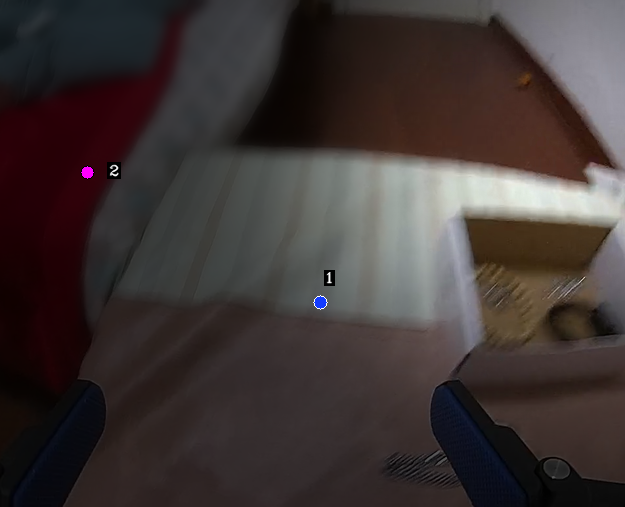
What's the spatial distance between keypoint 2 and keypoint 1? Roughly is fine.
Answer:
28 cm
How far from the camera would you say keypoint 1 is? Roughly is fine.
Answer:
34 cm
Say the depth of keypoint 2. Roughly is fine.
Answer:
38 cm
